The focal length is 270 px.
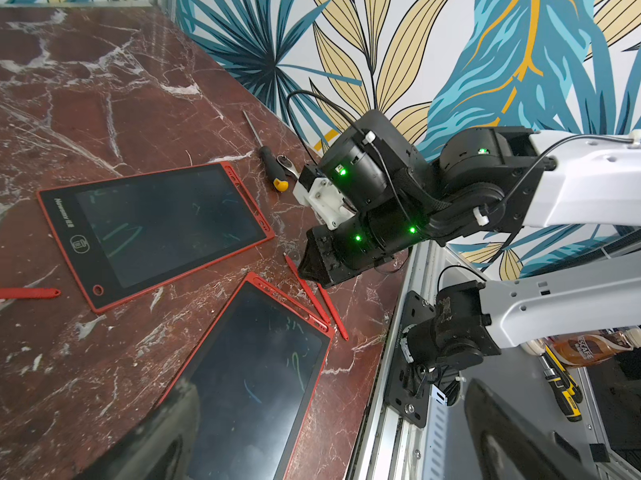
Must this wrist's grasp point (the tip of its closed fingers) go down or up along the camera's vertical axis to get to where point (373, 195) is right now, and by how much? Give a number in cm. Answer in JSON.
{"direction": "up", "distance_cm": 8.7}

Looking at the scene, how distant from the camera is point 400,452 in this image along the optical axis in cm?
34.8

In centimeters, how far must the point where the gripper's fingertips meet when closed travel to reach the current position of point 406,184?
17.2

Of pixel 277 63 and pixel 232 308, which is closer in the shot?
pixel 232 308

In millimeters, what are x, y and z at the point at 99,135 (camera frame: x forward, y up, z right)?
(362, 128, -287)

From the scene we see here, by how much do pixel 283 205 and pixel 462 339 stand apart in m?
0.322

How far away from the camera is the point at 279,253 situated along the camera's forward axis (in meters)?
0.411

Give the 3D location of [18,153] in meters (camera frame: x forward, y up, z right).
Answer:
(0.307, 0.089, -0.329)

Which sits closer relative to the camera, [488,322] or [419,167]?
[419,167]

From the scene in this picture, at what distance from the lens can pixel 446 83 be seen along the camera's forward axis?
0.472 m

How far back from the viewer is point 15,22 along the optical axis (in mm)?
384

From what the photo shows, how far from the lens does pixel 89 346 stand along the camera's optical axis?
258 mm

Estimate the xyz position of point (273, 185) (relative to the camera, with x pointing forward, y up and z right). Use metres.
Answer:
(0.473, 0.089, -0.080)

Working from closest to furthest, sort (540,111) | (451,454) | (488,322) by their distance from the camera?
1. (488,322)
2. (451,454)
3. (540,111)

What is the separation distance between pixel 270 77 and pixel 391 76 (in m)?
0.268

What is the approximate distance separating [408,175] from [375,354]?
283mm

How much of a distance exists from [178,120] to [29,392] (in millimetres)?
362

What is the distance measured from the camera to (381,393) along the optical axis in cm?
37.8

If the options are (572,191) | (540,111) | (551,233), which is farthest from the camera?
(551,233)

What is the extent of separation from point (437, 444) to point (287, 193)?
16.86 inches

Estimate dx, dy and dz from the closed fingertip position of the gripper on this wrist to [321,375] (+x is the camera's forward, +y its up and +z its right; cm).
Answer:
(25.5, -11.5, -0.1)

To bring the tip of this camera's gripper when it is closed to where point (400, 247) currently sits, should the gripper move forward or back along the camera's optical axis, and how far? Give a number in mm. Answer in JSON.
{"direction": "forward", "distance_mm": 176}

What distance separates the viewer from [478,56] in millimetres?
430

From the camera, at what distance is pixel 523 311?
0.291 meters

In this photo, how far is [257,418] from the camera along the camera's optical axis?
290 mm

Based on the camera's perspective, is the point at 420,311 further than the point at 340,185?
Yes

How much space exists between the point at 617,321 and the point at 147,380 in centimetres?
45.6
